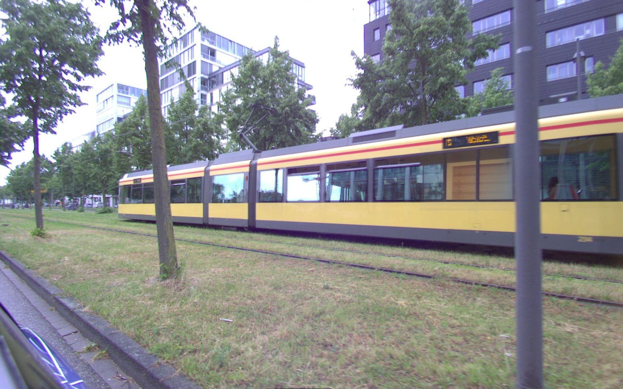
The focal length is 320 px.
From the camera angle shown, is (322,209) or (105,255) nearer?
(105,255)

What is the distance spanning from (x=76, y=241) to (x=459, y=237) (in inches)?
482

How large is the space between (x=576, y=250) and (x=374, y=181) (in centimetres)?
669

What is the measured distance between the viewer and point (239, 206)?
13.5 metres

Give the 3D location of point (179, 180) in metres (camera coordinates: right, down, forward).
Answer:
(-6.63, -0.65, 16.91)

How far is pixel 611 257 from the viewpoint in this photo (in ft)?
21.0

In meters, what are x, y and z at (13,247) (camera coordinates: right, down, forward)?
(-8.49, 1.53, 9.39)

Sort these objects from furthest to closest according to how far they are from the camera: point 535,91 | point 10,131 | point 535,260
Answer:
point 10,131, point 535,260, point 535,91

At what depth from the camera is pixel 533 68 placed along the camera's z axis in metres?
1.92

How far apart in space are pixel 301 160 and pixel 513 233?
21.7 feet

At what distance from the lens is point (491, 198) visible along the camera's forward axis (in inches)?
288

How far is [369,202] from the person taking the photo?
9.48m

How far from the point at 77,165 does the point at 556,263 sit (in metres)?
53.7

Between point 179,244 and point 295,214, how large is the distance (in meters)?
3.89

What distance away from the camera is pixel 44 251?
843 centimetres

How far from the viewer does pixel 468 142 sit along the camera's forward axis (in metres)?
7.71

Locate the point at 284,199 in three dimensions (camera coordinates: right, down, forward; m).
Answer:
(-0.83, 0.23, 12.12)

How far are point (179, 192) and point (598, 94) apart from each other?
16.3 meters

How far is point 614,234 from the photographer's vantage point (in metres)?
5.98

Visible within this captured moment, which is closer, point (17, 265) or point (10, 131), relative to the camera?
point (17, 265)

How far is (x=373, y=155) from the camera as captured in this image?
939 centimetres

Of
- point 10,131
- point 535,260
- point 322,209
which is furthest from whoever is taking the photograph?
point 10,131

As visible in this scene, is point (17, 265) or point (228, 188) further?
point (228, 188)
